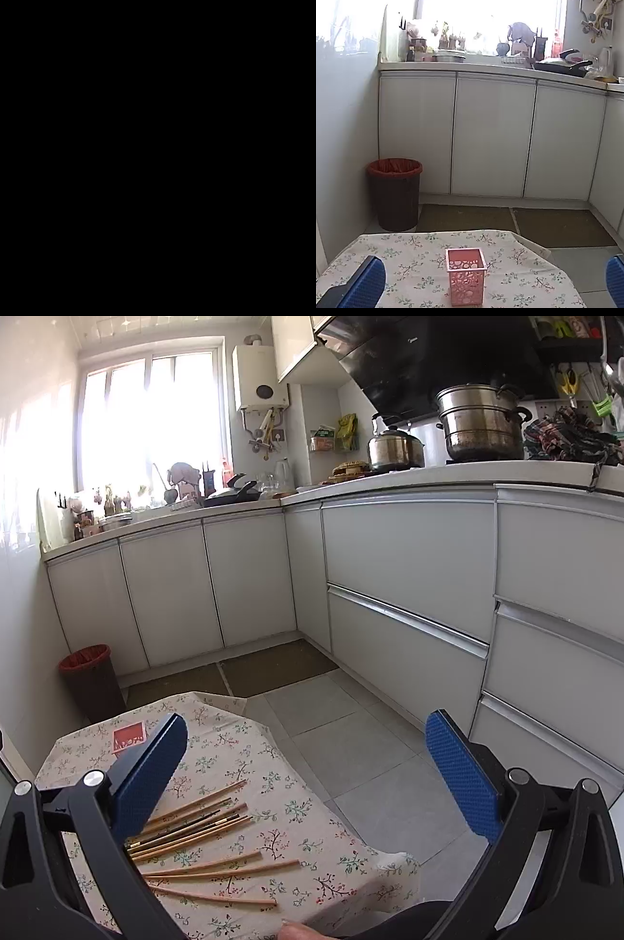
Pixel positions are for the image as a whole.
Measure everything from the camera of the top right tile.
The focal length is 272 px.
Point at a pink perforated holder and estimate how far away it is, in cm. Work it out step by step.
Location: (465, 276)
Opposite edges: (448, 277), (484, 276)
Size in the image = sqrt((484 - 448)^2 + (277 - 276)^2) = 36 px
Actual size ≈ 7.1 cm
Depth = focal length * actual size / size in the image = 272 * 7.1 / 36 = 53.6 cm
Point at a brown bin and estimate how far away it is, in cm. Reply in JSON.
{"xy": [394, 191], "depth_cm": 115.0}
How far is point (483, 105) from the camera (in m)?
1.329
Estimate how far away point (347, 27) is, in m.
0.771
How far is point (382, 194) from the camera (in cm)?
115.8
